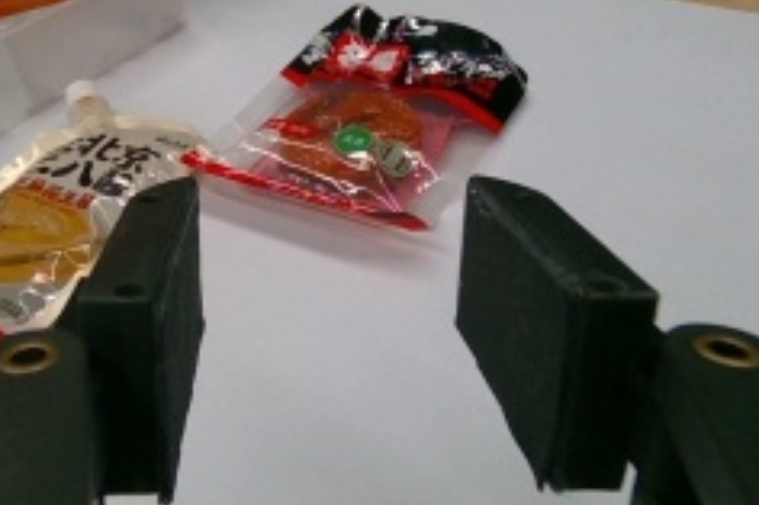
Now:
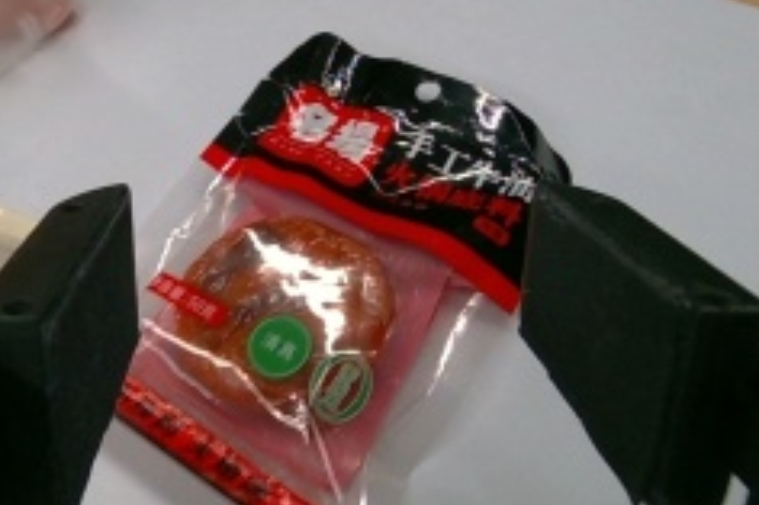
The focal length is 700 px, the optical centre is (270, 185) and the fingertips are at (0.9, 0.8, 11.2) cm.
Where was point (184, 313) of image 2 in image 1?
[288, 133]
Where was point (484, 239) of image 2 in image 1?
[476, 95]
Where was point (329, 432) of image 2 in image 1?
[389, 181]
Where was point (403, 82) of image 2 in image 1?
[412, 27]
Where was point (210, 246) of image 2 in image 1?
[298, 106]
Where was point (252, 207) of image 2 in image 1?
[320, 92]
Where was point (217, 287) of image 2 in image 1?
[307, 120]
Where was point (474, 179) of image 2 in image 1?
[465, 71]
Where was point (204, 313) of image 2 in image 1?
[301, 132]
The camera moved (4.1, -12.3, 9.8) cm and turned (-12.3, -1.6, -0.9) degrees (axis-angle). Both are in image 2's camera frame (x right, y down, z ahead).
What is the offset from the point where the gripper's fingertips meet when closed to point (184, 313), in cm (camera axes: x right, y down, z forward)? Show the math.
Match in image 1: (288, 133)
Lens distortion: small
Corrected for the turn = (288, 133) rotated by (12.3, 1.6, 0.9) degrees = (311, -23)
Disparity in y = -23 - 313 = -336 px
Pixels from centre = -23 - 185 = -208 px
Depth = (focal length * move down - pixels from centre * move ahead) / disparity = (700 * (-12.3) - (-208) * 9.8) / (-336) = (-8610 - (-2038.4)) / (-336) = -6571.6 / (-336) = 19.6 cm
Right of the camera = (x - centre x) * depth / focal length = (184 - 270) * 19.6 / 700 = -2.4 cm
Down from the camera = (y - centre y) * depth / focal length = (313 - 185) * 19.6 / 700 = 3.6 cm
From the fingertips = (right, down, depth) - fingertips = (-2.4, 3.6, 19.6) - (0.9, 0.8, 11.2) = (-3.3, 2.8, 8.4) cm
Would closing now pinch that exact spot? no
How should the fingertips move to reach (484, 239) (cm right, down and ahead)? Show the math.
Match in image 1: (476, 95)
Lens distortion: small
Corrected for the turn = (476, 95) rotated by (12.3, 1.6, 0.9) degrees = (512, -62)
Disparity in y = -62 - 239 = -301 px
Pixels from centre = -62 - 185 = -247 px
Depth = (focal length * move down - pixels from centre * move ahead) / disparity = (700 * (-12.3) - (-247) * 9.8) / (-301) = (-8610 - (-2420.6)) / (-301) = -6189.4 / (-301) = 20.6 cm
Right of the camera = (x - centre x) * depth / focal length = (484 - 270) * 20.6 / 700 = 6.3 cm
Down from the camera = (y - centre y) * depth / focal length = (239 - 185) * 20.6 / 700 = 1.6 cm
From the fingertips = (right, down, depth) - fingertips = (6.3, 1.6, 20.6) - (0.9, 0.8, 11.2) = (5.4, 0.8, 9.4) cm
Would closing now pinch that exact spot? no
